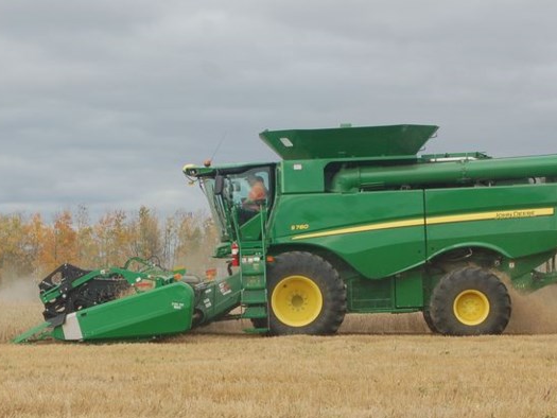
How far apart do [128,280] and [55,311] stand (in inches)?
46.7

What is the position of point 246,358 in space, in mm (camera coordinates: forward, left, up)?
(11831, 369, -1726)

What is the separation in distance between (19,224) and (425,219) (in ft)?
134

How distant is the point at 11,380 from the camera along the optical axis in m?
9.03

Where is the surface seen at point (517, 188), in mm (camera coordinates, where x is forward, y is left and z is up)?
(15694, -3563, 308)

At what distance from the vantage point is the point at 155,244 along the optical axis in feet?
149

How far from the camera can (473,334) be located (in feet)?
50.1

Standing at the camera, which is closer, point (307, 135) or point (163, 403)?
point (163, 403)

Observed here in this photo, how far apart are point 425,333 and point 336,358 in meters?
5.38

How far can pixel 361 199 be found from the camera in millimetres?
15745

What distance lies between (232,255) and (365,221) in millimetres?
2109

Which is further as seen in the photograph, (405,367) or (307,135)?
(307,135)

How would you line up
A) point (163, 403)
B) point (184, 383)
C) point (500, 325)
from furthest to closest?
point (500, 325) > point (184, 383) > point (163, 403)

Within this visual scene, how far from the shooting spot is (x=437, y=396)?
768cm

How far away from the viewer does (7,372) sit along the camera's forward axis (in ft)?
32.2

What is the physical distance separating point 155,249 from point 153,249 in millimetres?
3127

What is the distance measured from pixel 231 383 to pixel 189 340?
674cm

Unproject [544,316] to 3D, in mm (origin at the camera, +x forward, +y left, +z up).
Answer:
(16255, -4114, -1673)

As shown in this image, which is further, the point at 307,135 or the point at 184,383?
the point at 307,135

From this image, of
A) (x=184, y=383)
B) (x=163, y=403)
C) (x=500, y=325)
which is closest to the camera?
(x=163, y=403)

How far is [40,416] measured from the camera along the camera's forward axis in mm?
6677

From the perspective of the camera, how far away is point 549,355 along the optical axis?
461 inches

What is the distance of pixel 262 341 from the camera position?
14320mm
